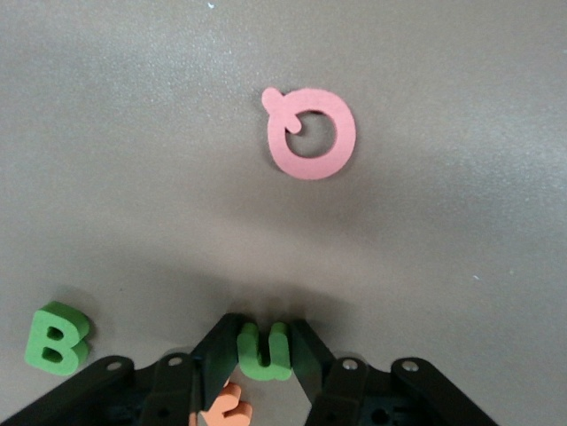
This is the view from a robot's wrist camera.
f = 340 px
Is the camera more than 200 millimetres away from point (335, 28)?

no

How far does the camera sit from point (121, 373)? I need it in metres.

0.101 metres

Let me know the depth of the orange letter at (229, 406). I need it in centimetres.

9.0 centimetres

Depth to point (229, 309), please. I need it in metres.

0.153 metres

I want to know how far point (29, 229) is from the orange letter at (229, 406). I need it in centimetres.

12.3 centimetres

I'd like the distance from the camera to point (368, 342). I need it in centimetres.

15.2 centimetres

